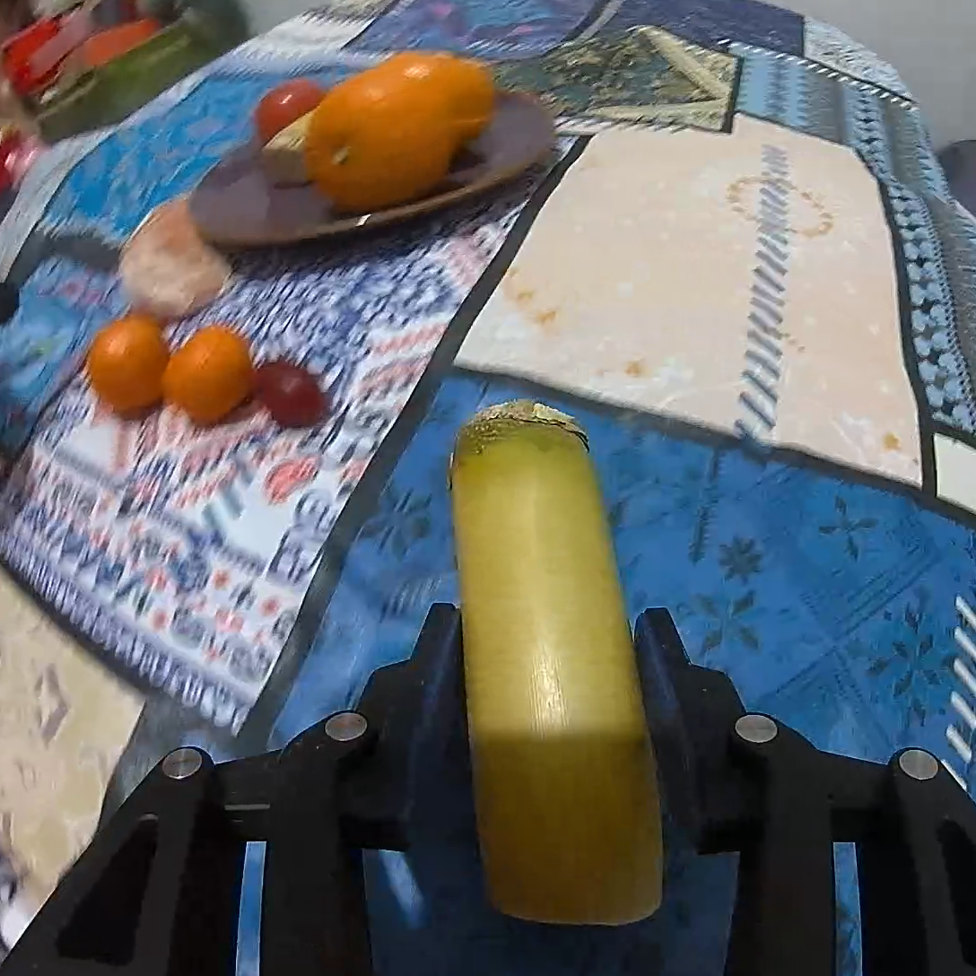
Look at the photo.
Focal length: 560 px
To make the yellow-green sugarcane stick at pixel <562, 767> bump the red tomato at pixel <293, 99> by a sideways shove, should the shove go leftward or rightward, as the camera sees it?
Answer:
leftward
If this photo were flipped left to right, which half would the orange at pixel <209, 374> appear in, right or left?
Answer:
right
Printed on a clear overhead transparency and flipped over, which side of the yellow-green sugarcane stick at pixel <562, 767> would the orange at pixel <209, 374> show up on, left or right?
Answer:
right
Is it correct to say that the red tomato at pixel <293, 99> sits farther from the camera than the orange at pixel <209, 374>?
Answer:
yes
